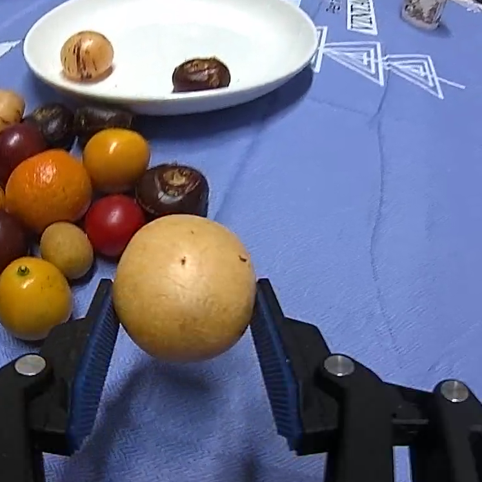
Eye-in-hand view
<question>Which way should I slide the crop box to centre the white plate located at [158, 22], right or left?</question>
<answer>left</answer>
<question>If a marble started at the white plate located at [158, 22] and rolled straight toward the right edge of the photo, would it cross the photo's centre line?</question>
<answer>yes</answer>
